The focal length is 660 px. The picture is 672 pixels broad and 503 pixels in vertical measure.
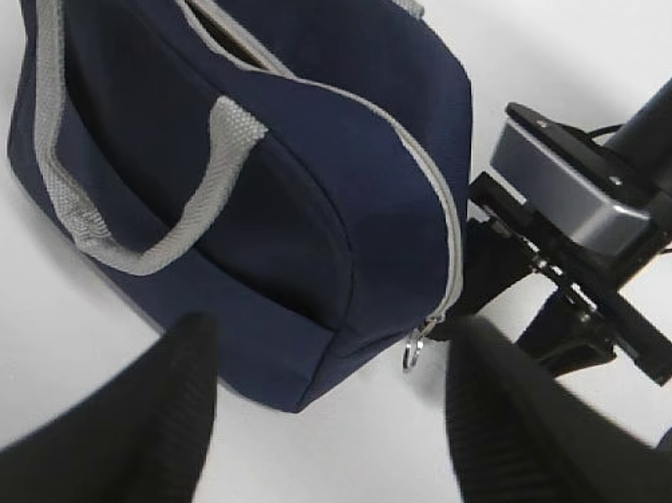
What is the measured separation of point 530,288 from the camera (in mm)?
446

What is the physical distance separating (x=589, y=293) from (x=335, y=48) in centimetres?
15.8

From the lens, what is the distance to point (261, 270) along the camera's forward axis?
0.28 metres

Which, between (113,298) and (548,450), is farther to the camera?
(113,298)

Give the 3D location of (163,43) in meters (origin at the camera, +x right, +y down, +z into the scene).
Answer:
(-0.060, -0.072, 0.225)

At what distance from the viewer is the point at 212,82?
219 mm

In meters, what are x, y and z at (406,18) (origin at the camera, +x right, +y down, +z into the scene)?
(0.028, -0.092, 0.254)

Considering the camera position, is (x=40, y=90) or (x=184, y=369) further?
(x=40, y=90)

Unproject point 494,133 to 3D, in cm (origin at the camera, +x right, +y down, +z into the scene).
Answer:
(12.2, -9.1, 50.5)

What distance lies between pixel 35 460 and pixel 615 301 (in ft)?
0.90

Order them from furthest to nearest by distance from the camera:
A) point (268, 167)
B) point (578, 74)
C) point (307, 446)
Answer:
point (578, 74)
point (307, 446)
point (268, 167)

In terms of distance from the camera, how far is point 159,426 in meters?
0.09

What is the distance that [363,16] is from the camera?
0.830 feet

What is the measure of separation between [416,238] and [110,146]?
0.14 m

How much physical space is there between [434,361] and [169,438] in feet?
1.11

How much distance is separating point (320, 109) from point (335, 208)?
0.115ft

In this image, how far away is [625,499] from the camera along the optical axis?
0.07 metres

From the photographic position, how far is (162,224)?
287mm

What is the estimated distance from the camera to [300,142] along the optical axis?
8.31 inches

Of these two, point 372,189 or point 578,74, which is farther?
point 578,74

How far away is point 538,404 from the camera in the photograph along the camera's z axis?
0.09m

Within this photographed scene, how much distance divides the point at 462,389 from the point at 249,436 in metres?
0.29

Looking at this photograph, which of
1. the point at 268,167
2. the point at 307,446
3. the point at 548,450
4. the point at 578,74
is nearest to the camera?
the point at 548,450
